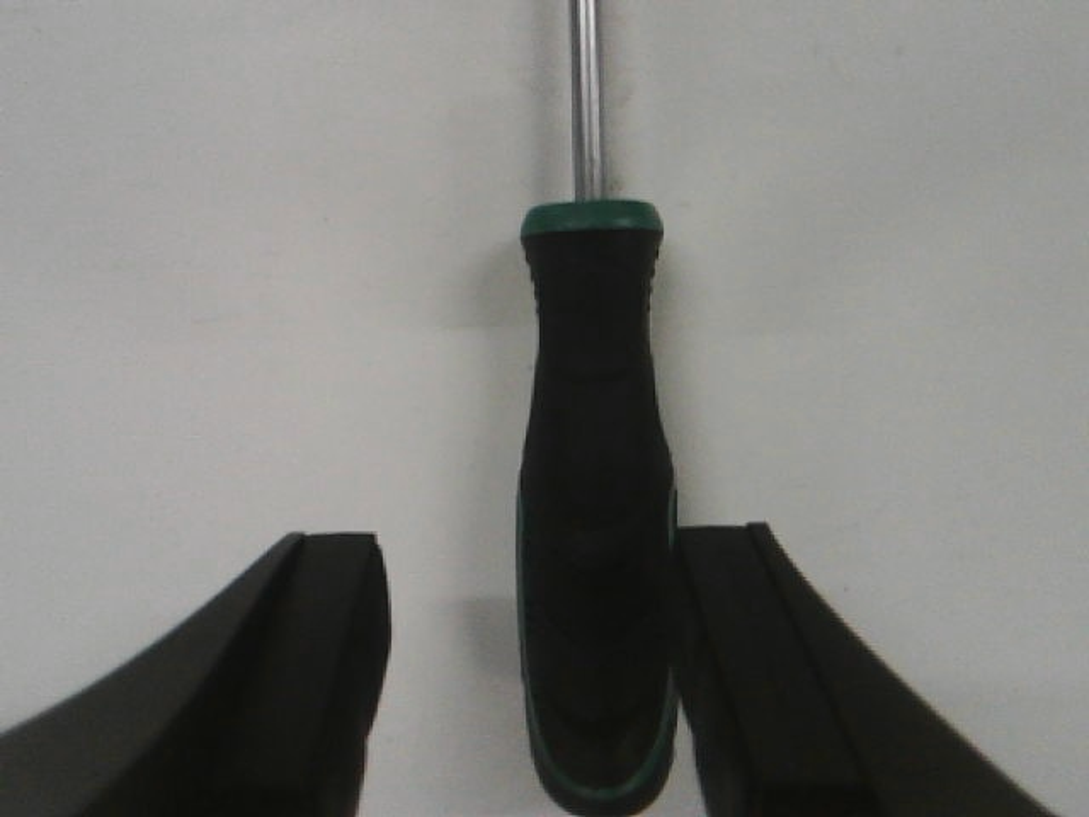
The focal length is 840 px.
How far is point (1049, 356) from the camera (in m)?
0.173
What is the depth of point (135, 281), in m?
0.183
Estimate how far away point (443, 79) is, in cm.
17.9
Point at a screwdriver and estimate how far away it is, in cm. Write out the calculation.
Position in the image: (596, 480)
Edge pixels: (531, 408), (657, 407)
Size in pixels = √((657 - 531)² + (408 - 407)²) = 126 px
Real size ≈ 2.4 cm
Depth = focal length · real size / size in pixels = 840 · 2.4 / 126 = 16.0 cm
